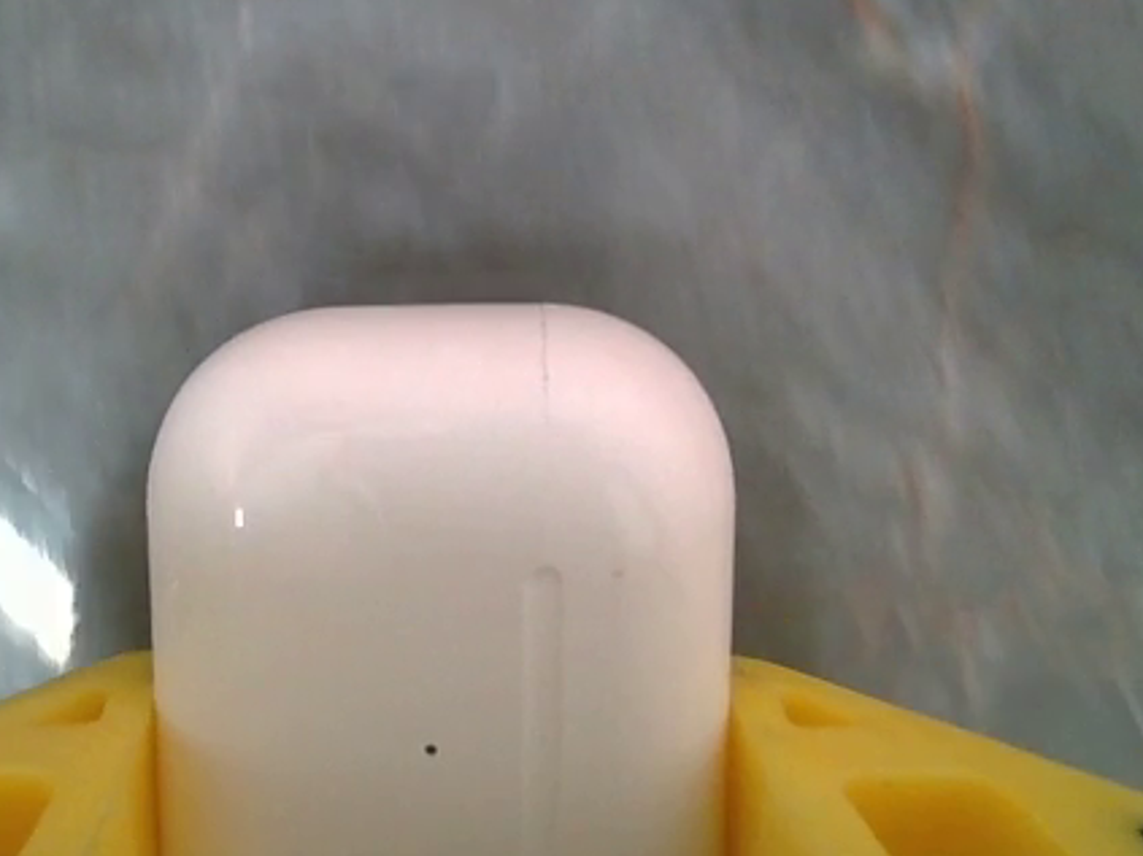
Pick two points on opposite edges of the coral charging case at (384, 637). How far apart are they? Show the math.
Physical span ≈ 4.2 cm
Endpoints: (155, 637), (728, 637)
Span in the image = 728 - 155 = 573 px
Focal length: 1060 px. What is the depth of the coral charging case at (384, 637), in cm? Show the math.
Distance = focal length · physical span / span in the image = 1060 · 4.2 / 573 = 7.8 cm
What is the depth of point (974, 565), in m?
0.098
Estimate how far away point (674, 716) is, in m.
0.074
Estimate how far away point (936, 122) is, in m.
0.094
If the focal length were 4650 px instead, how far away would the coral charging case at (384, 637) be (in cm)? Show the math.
Distance = focal length · physical span / span in the image = 4650 · 4.2 / 573 = 34.1 cm
